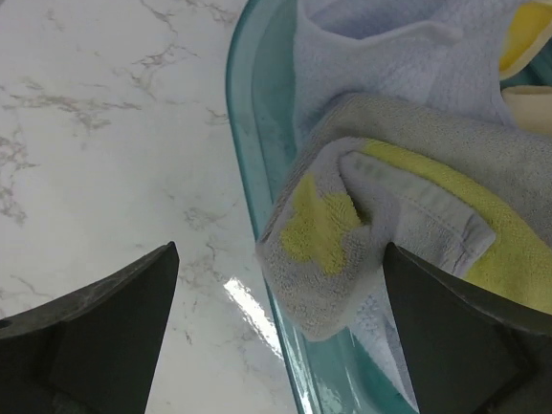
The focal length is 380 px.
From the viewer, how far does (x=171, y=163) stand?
290 millimetres

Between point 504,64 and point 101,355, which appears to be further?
point 504,64

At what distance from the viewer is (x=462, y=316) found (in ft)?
0.280

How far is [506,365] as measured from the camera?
2.70 inches

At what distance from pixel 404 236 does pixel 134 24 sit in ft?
0.807

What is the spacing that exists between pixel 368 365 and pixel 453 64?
0.712ft

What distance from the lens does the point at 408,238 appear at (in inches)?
8.39

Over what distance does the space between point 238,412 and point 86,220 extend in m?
0.202

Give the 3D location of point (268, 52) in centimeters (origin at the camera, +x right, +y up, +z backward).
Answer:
(-0.4, 8.1, -19.4)

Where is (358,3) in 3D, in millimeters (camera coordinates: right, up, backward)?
(41, 101, -183)

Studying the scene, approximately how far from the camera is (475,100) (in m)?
0.219

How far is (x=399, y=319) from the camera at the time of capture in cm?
13.3

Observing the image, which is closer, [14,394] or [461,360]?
[14,394]

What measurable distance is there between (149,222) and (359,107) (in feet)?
0.614

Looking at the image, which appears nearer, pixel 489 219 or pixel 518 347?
pixel 518 347

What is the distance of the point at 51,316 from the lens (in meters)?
0.082

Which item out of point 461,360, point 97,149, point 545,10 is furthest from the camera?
point 97,149

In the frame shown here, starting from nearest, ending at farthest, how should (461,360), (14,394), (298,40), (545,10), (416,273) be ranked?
1. (14,394)
2. (461,360)
3. (416,273)
4. (298,40)
5. (545,10)

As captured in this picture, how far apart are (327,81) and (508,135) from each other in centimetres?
10.2

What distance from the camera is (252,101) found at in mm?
195

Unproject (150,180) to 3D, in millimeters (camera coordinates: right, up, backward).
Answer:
(-98, 21, -294)

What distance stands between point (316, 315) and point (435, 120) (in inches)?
4.78

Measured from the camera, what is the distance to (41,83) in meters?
0.296
